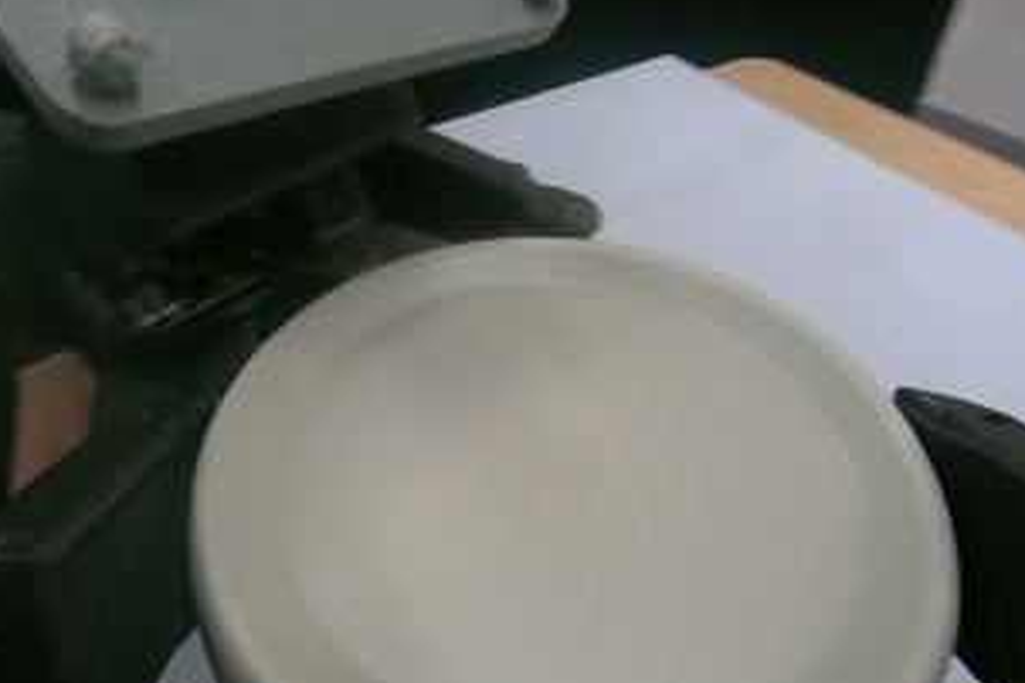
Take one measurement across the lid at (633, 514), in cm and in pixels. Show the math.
True span ≈ 7.5 cm
Edge pixels: (195, 514), (945, 514)
Apparent span = 945 − 195 = 750 px
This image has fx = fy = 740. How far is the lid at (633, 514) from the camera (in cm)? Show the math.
Depth = focal length × true span / apparent span = 740 × 7.5 / 750 = 7.4 cm
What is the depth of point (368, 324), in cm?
8.8
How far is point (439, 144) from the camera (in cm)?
13.8
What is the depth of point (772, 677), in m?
0.064
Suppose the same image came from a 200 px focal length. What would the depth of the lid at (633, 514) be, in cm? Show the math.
Depth = focal length × true span / apparent span = 200 × 7.5 / 750 = 2.0 cm
